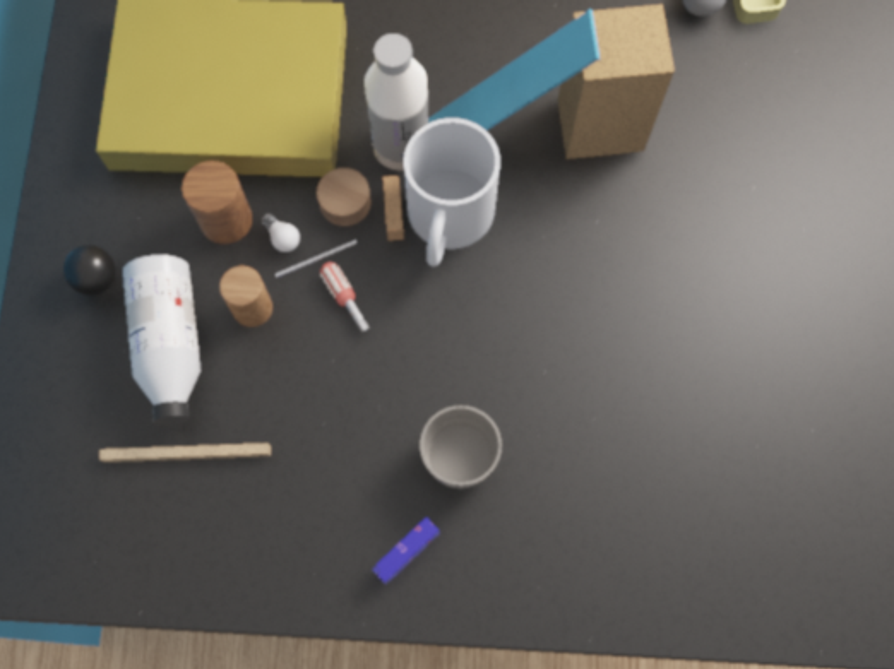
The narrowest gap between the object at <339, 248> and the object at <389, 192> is 0.029 m.
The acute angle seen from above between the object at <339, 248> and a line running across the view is 25 degrees.
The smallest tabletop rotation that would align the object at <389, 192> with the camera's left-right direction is 85 degrees.
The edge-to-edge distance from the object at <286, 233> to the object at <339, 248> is 0.014 m.
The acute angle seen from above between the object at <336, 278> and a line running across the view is 59 degrees.
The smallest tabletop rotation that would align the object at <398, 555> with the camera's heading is 46 degrees.
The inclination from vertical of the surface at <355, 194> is 90 degrees.
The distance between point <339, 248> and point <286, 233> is 0.051 m.
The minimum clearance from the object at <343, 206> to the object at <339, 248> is 0.017 m.
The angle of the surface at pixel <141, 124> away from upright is 90 degrees.
